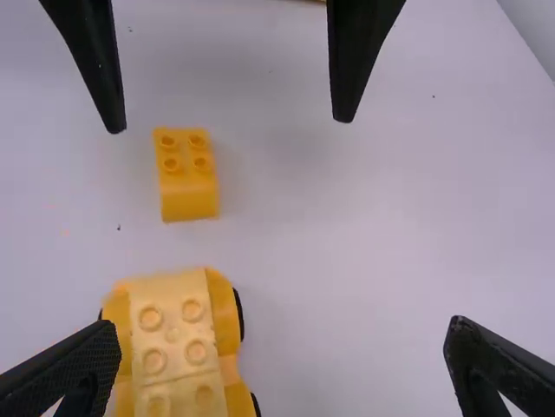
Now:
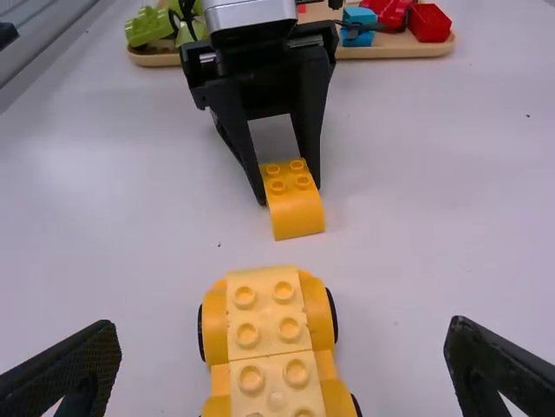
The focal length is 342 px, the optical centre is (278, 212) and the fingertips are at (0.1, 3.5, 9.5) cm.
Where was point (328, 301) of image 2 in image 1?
[235, 304]
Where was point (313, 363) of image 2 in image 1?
[220, 382]
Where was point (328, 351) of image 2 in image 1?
[233, 356]
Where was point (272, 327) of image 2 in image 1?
[180, 349]
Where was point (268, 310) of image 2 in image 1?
[175, 330]
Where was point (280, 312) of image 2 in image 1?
[188, 333]
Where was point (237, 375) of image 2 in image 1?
[142, 406]
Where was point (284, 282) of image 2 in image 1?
[192, 300]
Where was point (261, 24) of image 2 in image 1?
out of view
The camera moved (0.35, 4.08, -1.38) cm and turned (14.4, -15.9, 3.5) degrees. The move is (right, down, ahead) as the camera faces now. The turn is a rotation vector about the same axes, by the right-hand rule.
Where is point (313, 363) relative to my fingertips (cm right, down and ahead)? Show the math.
In image 1: (220, 382)
Lens distortion: small
With the camera's turn undone = (220, 382) rotated by (-14.4, 15.9, -3.5) degrees = (330, 507)
Shift in y = 507 − 363 = 144 px
Pixels from centre = 507 − 212 = 295 px
Depth = (focal length × move down − pixels from centre × move ahead) / shift = (342 × 4.08 − 295 × (-1.38)) / 144 = (1395.36 − (-407.1)) / 144 = 1802.46 / 144 = 12.5 cm
Right of the camera = (x − centre x) × depth / focal length = (313 − 278) × 12.5 / 342 = 1.3 cm
Down from the camera = (y − centre y) × depth / focal length = (363 − 212) × 12.5 / 342 = 5.5 cm
Offset = (right, down, depth) − fingertips = (1.3, 5.5, 12.5) − (0.1, 3.5, 9.5) = (1.2, 2.0, 3.0) cm
Is that point where the fingertips would close? no
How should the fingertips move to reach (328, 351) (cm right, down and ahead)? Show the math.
In image 1: (233, 356)
Lens distortion: small
With the camera's turn undone = (233, 356) rotated by (-14.4, 15.9, -3.5) degrees = (343, 474)
Shift in y = 474 − 351 = 123 px
Pixels from centre = 474 − 212 = 262 px
Depth = (focal length × move down − pixels from centre × move ahead) / shift = (342 × 4.08 − 262 × (-1.38)) / 123 = (1395.36 − (-361.56)) / 123 = 1756.92 / 123 = 14.3 cm
Right of the camera = (x − centre x) × depth / focal length = (328 − 278) × 14.3 / 342 = 2.1 cm
Down from the camera = (y − centre y) × depth / focal length = (351 − 212) × 14.3 / 342 = 5.8 cm
Offset = (right, down, depth) − fingertips = (2.1, 5.8, 14.3) − (0.1, 3.5, 9.5) = (2.0, 2.3, 4.8) cm
Is that point where the fingertips would close? no
